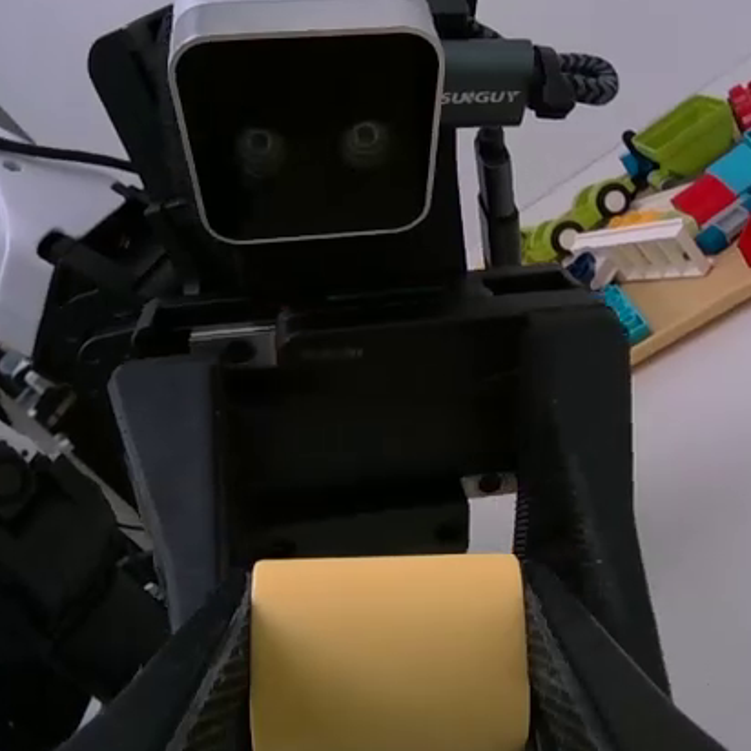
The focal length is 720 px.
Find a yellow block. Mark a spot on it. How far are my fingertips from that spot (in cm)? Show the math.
Where the fingertips would meet: pixel (393, 605), depth ≈ 9.5 cm
Yellow block: pixel (389, 664), depth ≈ 7.9 cm
Ahead = object depth - fingertip depth = 7.9 - 9.5 = -1.6 cm
Right of the fingertips ≈ -0.1 cm
Down from the fingertips ≈ 0.1 cm
Distance = √(ahead² + right² + down²) = √((-1.6)² + (-0.1)² + 0.1²) = 1.6 cm
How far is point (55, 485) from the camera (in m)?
0.38
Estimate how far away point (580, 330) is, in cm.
13.9
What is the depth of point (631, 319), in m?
0.44
